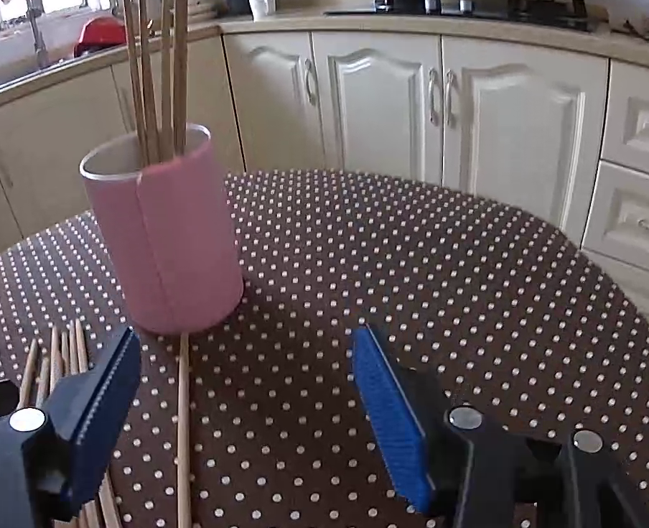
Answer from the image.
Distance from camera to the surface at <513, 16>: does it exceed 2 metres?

nope

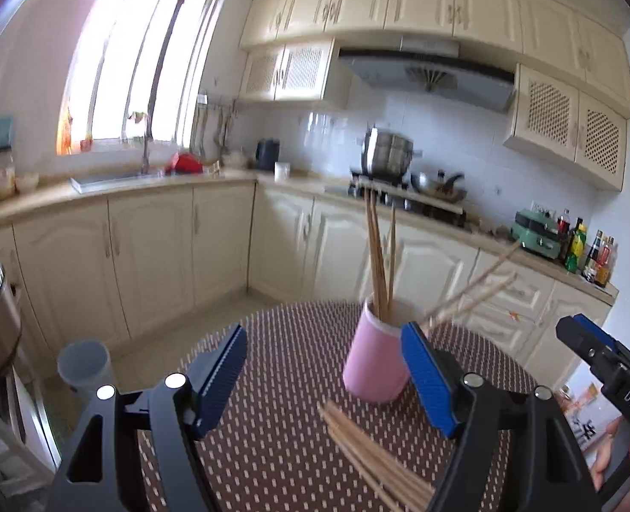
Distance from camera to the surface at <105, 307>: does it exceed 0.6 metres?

yep

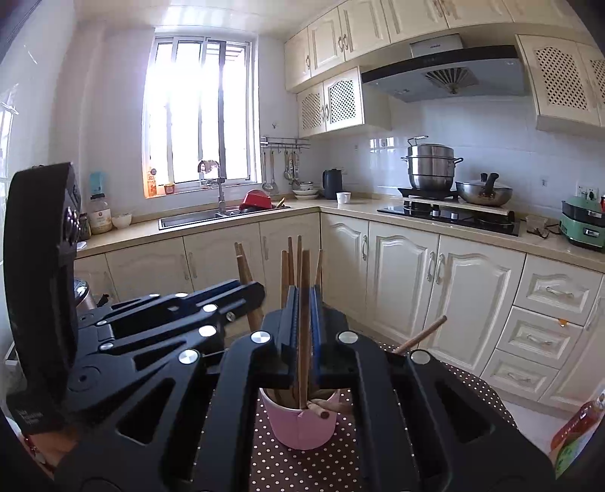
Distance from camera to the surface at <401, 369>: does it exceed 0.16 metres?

nope

